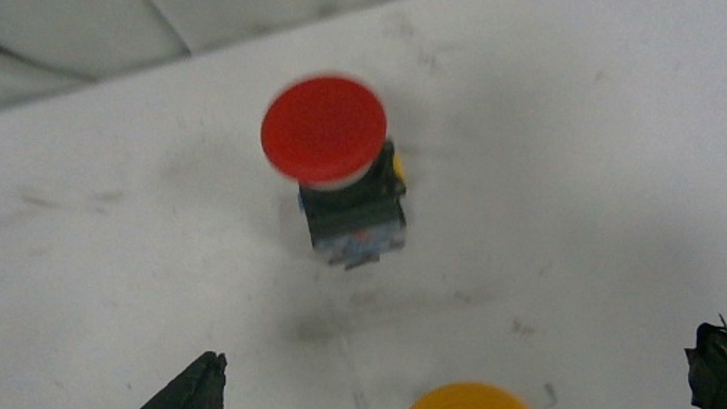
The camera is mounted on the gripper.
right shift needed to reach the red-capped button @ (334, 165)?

no

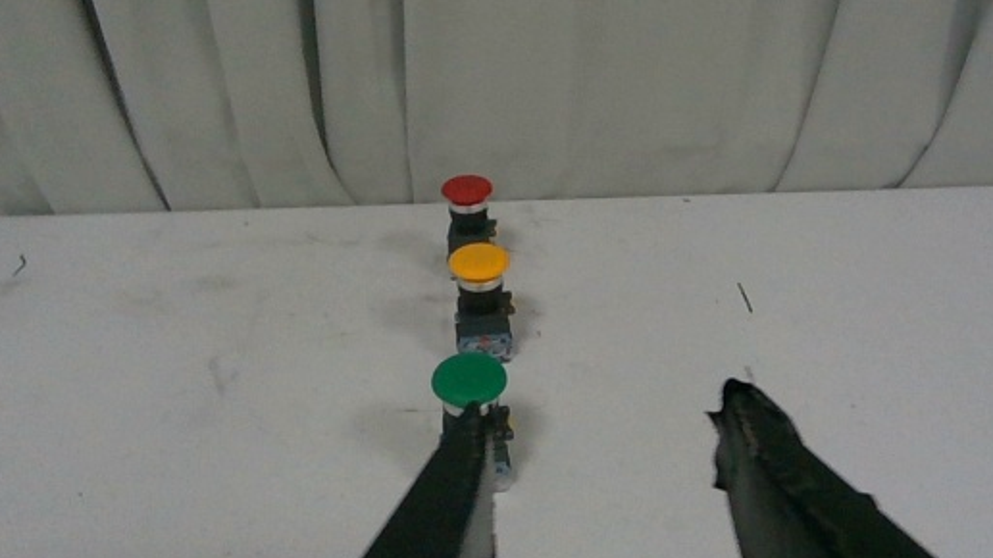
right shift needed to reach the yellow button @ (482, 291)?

no

